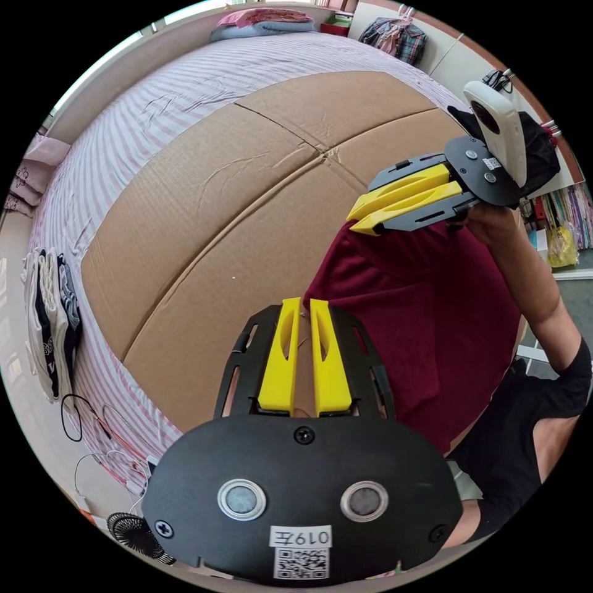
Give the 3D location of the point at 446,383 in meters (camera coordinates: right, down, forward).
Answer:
(0.403, 0.226, 0.339)

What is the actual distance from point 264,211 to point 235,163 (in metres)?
0.158

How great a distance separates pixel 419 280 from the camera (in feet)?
1.075

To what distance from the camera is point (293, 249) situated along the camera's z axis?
1.067ft

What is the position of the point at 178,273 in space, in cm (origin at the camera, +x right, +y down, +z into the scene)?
(-25.1, -5.6, 31.2)

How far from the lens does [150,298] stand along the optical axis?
1.012ft

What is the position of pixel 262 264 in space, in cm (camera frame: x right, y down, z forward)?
(-6.8, -6.8, 32.2)

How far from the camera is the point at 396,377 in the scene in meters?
0.323

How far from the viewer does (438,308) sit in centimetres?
33.2

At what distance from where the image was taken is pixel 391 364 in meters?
0.322

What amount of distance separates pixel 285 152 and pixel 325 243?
0.805 ft

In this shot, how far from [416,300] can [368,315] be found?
0.123 metres

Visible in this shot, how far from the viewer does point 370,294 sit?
1.049ft

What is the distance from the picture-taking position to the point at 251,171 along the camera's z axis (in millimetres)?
315

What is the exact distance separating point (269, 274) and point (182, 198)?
28.1 cm

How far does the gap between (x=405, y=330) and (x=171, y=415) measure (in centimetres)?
60.4

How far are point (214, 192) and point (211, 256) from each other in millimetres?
149

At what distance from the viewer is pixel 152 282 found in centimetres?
30.8
